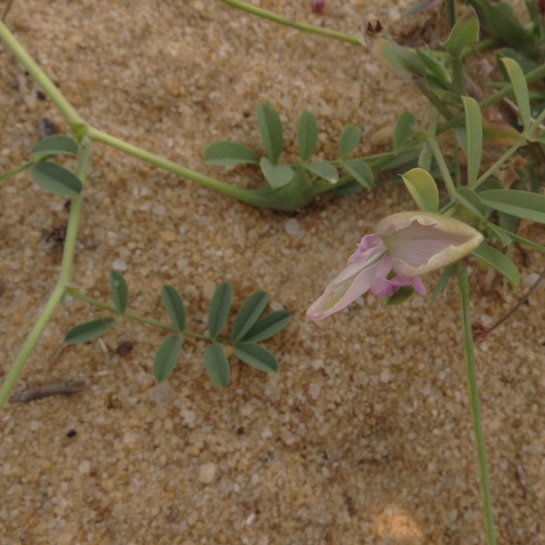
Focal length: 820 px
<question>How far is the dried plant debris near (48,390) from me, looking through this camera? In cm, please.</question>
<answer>Approximately 14.6cm</answer>
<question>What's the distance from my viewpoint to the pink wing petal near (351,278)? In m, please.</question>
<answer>Approximately 0.113m</answer>
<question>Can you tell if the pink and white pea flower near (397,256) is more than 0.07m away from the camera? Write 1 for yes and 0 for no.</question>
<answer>1</answer>
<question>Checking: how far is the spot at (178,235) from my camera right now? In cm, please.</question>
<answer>Approximately 15.7cm</answer>
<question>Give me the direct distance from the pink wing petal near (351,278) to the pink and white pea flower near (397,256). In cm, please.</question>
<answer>Approximately 0.7cm</answer>
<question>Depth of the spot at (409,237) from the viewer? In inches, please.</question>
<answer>Approximately 4.3in</answer>
